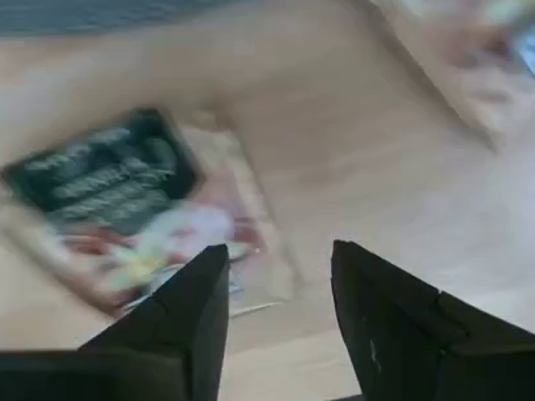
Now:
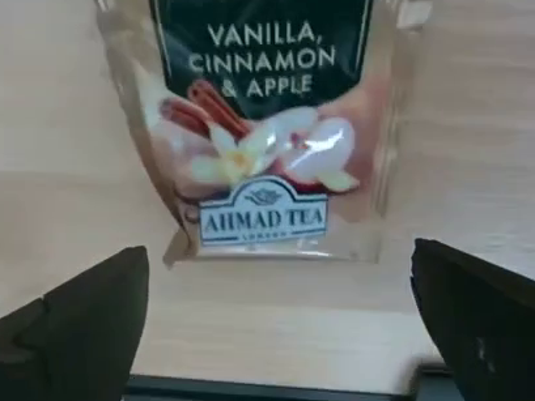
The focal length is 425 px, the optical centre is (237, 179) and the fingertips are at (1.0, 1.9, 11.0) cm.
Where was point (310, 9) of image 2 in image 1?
[132, 148]
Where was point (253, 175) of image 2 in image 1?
[159, 270]
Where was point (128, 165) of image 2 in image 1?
[61, 295]
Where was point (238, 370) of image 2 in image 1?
out of view
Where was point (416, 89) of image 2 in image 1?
[254, 165]
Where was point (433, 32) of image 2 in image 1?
[241, 119]
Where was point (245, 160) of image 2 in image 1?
[147, 261]
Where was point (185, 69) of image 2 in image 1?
[62, 219]
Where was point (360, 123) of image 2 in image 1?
[225, 203]
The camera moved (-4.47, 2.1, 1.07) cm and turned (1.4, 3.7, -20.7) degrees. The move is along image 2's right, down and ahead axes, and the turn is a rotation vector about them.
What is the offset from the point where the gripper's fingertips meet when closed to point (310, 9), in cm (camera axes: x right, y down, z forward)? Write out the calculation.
Same point in image 1: (132, 148)
Lens distortion: small
Without the rotation = (132, 148) rotated by (-1.4, -3.7, 20.7) degrees = (120, 117)
Parallax in x = 120 - 310 = -190 px
Pixels from centre = 120 - 237 = -117 px
Depth = (focal length * move right - pixels from centre * move ahead) / parallax = (425 * (-4.47) - (-117) * 1.07) / (-190) = (-1899.75 - (-125.19)) / (-190) = -1774.56 / (-190) = 9.3 cm
Right of the camera = (x - centre x) * depth / focal length = (310 - 237) * 9.3 / 425 = 1.6 cm
Down from the camera = (y - centre y) * depth / focal length = (9 - 179) * 9.3 / 425 = -3.7 cm
Offset = (right, down, depth) - fingertips = (1.6, -3.7, 9.3) - (1.0, 1.9, 11.0) = (0.6, -5.6, -1.7) cm
Is that point where the fingertips would close? no
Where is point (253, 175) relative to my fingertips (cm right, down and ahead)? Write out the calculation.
Same point in image 1: (159, 270)
Lens distortion: small
Without the rotation = (159, 270) rotated by (-1.4, -3.7, 20.7) degrees = (101, 243)
Parallax in x = 101 - 253 = -152 px
Pixels from centre = 101 - 237 = -136 px
Depth = (focal length * move right - pixels from centre * move ahead) / parallax = (425 * (-4.47) - (-136) * 1.07) / (-152) = (-1899.75 - (-145.52)) / (-152) = -1754.23 / (-152) = 11.5 cm
Right of the camera = (x - centre x) * depth / focal length = (253 - 237) * 11.5 / 425 = 0.4 cm
Down from the camera = (y - centre y) * depth / focal length = (175 - 179) * 11.5 / 425 = -0.1 cm
Offset = (right, down, depth) - fingertips = (0.4, -0.1, 11.5) - (1.0, 1.9, 11.0) = (-0.6, -2.0, 0.5) cm
Is that point where the fingertips would close? maybe
